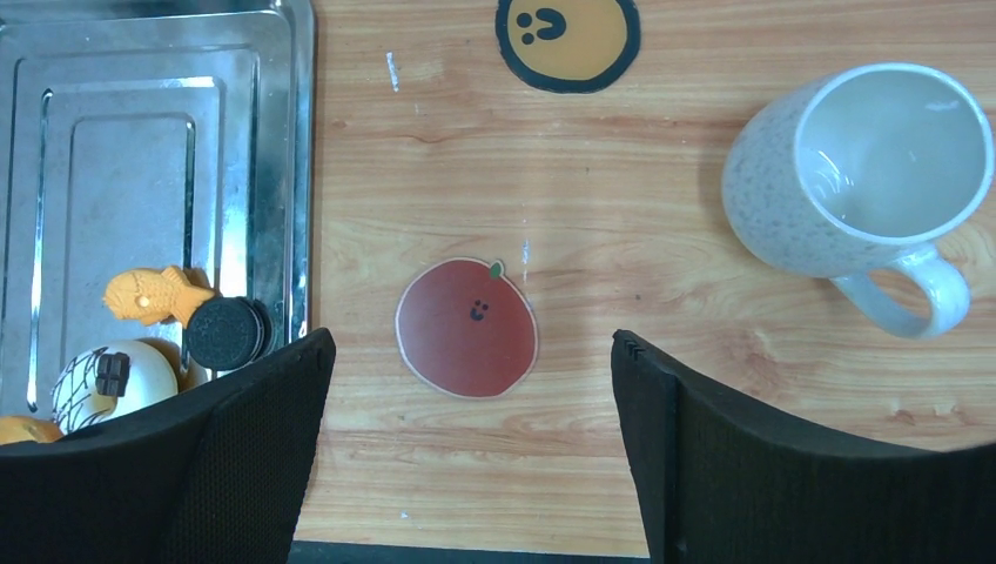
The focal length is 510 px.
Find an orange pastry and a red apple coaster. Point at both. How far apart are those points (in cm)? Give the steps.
Orange pastry: at (150, 296), depth ≈ 31.0 cm
Red apple coaster: at (465, 322), depth ≈ 30.6 cm
Gap in the image plane ≈ 19.6 cm
Depth gap = 31.0 - 30.6 = 0.4 cm
Distance = √(gap in the image plane² + depth gap²) = √(19.6² + 0.4²) = 19.6 cm
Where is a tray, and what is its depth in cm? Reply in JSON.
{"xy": [156, 88], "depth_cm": 33.3}
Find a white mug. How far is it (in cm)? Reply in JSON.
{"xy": [859, 167], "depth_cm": 27.5}
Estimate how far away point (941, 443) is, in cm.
27.9
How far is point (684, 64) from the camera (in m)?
0.303
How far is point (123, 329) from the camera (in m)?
0.327
